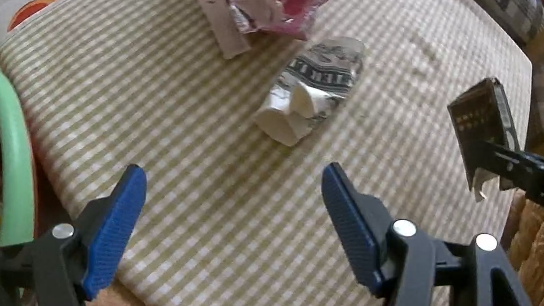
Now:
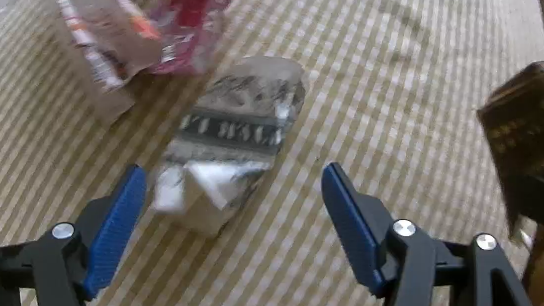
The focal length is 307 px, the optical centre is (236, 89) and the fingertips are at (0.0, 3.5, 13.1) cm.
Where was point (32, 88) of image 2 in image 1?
[156, 21]
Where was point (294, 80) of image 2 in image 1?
[361, 56]
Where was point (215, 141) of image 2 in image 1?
[309, 80]
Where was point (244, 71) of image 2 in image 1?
[332, 43]
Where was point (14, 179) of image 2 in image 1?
[125, 81]
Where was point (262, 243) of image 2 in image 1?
[322, 160]
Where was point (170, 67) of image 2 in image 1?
[285, 30]
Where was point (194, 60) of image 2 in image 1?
[302, 30]
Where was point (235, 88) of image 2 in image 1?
[324, 52]
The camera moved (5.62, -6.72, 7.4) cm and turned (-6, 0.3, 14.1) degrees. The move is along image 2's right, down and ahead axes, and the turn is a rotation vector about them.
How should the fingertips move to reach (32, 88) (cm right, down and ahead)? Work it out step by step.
Same point in image 1: (156, 21)
Lens distortion: too large to triangulate
Estimated depth ≈ 18.0 cm
Right of the camera ≈ -14.3 cm
Down from the camera ≈ -0.1 cm
From the fingertips = (right, down, depth) - fingertips = (-14.3, -0.1, 18.0) - (0.0, 3.5, 13.1) = (-14.3, -3.6, 4.9) cm
Between the fingers? no
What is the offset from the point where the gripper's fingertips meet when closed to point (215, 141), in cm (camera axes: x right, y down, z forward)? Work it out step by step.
Same point in image 1: (309, 80)
Lens distortion: small
Without the rotation = (309, 80) rotated by (6, -0.3, -14.1) degrees = (300, 30)
Disparity in y = 30 - 141 = -111 px
Pixels from centre = 30 - 89 = -59 px
Depth = (focal length × move down - pixels from centre × move ahead) / disparity = (307 × (-6.72) - (-59) × 7.4) / (-111) = (-2063.04 - (-436.6)) / (-111) = -1626.44 / (-111) = 14.7 cm
Right of the camera = (x - centre x) × depth / focal length = (215 - 236) × 14.7 / 307 = -1.0 cm
Down from the camera = (y - centre y) × depth / focal length = (141 - 89) × 14.7 / 307 = 2.5 cm
From the fingertips = (right, down, depth) - fingertips = (-1.0, 2.5, 14.7) - (0.0, 3.5, 13.1) = (-1.0, -1.0, 1.6) cm
Between the fingers? no
